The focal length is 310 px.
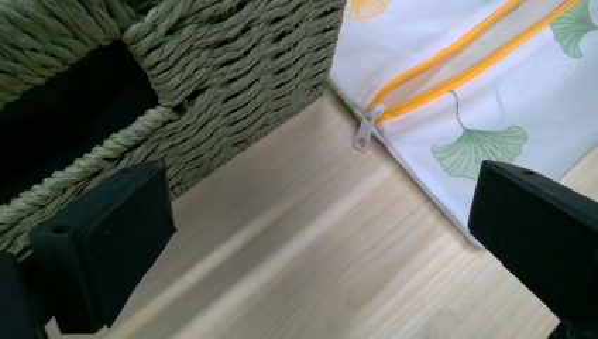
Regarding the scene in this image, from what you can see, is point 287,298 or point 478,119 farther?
point 478,119

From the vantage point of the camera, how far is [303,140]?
181mm

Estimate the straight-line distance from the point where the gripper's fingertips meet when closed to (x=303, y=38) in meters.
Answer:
0.063

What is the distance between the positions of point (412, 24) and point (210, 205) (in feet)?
0.588

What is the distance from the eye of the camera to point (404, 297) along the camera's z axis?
152 millimetres

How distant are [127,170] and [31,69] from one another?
0.030 m

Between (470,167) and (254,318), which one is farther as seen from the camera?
(470,167)

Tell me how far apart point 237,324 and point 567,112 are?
231 millimetres

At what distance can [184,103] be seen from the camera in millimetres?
112

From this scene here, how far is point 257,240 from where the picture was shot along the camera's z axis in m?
0.161

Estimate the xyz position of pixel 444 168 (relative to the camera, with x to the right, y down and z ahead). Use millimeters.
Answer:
(84, -1, 176)

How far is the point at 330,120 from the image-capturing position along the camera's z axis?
18.6 cm

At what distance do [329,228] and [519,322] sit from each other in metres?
0.103

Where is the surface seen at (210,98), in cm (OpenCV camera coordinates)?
(-3.4, -2.8, 11.9)

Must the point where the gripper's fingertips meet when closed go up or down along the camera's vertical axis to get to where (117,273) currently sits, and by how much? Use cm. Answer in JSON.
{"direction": "down", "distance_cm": 2.1}

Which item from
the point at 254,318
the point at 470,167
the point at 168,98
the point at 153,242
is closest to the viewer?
the point at 153,242

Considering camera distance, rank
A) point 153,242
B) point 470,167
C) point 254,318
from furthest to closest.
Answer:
point 470,167 > point 254,318 > point 153,242

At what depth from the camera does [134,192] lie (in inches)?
2.87

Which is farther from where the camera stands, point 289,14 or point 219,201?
point 219,201

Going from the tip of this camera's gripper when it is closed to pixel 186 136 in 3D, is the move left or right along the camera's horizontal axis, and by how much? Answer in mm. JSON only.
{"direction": "left", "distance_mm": 56}

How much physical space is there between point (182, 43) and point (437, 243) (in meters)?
0.151

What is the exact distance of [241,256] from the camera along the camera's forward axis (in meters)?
0.159

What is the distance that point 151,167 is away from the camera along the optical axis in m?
0.083

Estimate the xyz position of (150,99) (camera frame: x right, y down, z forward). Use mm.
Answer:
(-52, -25, 107)

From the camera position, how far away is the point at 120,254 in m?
0.068

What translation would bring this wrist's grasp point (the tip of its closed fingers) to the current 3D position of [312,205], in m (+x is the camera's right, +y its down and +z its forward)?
(-0.003, 0.018, 0.057)

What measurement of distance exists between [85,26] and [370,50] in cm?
17.1
